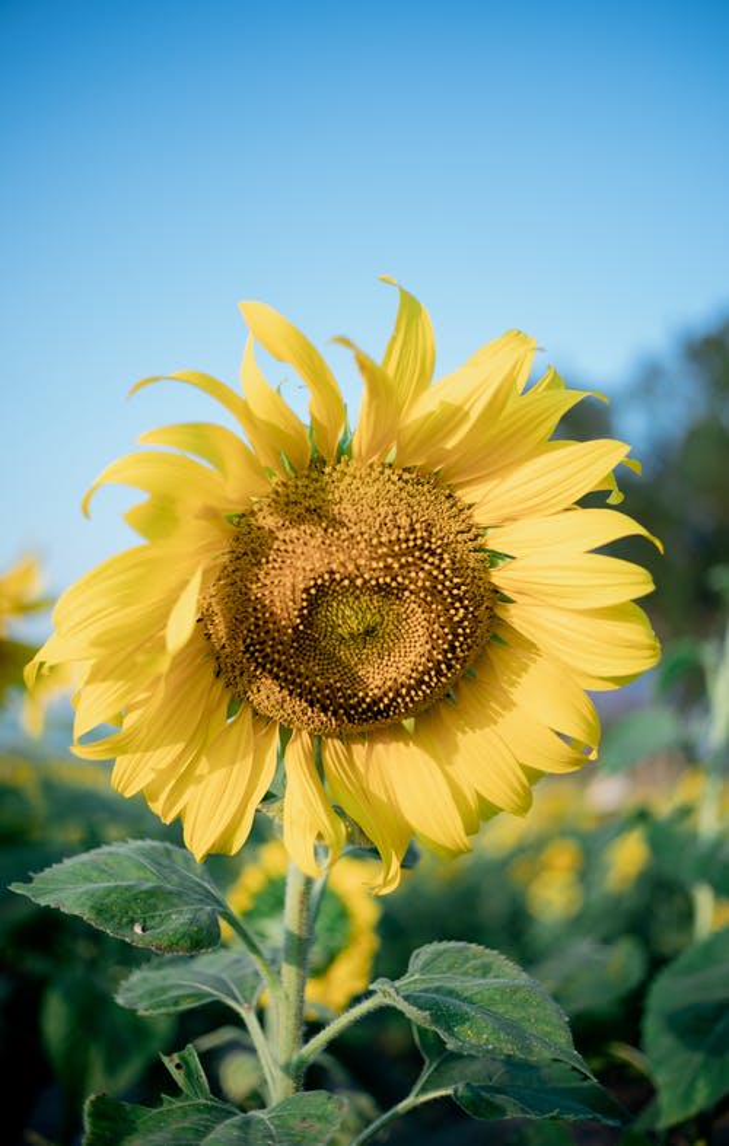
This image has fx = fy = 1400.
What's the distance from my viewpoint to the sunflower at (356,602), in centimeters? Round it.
49 cm
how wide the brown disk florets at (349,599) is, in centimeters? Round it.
9 cm
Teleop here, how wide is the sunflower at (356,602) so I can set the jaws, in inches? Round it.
8 in
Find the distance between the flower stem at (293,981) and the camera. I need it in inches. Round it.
19 in
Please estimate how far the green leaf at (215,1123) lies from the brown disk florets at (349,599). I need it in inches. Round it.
7 in
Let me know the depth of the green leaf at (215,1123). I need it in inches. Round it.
17 in
